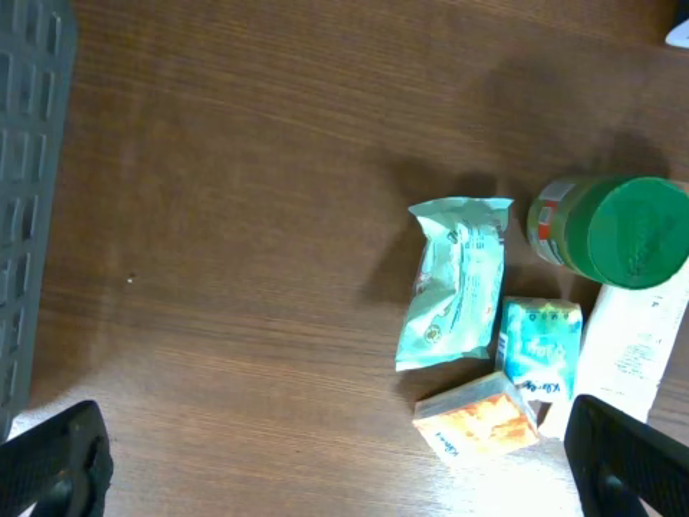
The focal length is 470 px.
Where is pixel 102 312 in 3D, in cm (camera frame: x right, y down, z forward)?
(-18.0, 4.0, 34.4)

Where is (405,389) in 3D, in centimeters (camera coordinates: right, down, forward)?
(4.8, 10.4, 36.7)

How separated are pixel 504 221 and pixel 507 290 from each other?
6.4 cm

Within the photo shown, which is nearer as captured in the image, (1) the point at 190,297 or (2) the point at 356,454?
(1) the point at 190,297

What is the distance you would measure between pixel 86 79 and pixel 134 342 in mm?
190

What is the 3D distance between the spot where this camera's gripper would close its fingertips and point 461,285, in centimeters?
22.4

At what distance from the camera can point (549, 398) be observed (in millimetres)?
341

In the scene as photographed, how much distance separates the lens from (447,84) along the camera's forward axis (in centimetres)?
32.8

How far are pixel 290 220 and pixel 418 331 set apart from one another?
0.393ft

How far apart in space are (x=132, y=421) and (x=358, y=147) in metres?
0.272

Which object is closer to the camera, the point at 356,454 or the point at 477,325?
the point at 477,325

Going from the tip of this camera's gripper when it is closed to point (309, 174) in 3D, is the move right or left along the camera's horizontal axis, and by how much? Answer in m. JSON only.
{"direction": "left", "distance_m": 0.024}

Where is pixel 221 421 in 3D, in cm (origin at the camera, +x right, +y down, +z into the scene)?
(-9.7, 12.8, 36.5)

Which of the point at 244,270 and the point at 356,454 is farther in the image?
the point at 356,454

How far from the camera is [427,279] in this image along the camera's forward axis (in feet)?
1.070

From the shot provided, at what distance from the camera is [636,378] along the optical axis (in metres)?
0.344

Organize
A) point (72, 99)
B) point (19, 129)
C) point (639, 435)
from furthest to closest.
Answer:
point (72, 99) → point (19, 129) → point (639, 435)

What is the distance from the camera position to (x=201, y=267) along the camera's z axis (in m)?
0.342

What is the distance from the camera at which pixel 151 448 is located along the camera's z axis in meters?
0.366

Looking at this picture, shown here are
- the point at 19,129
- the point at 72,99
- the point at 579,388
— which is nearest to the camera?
the point at 19,129

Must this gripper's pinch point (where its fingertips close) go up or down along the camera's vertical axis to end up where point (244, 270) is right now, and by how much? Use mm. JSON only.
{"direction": "up", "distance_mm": 25}

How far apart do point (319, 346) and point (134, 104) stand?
21.8 centimetres

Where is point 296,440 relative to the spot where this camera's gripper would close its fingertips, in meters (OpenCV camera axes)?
(-0.037, 0.111, 0.275)

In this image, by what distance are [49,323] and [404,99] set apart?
308 mm

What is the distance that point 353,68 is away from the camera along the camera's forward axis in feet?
1.060

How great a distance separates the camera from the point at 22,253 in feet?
0.981

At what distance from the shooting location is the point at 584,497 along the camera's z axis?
0.087 metres
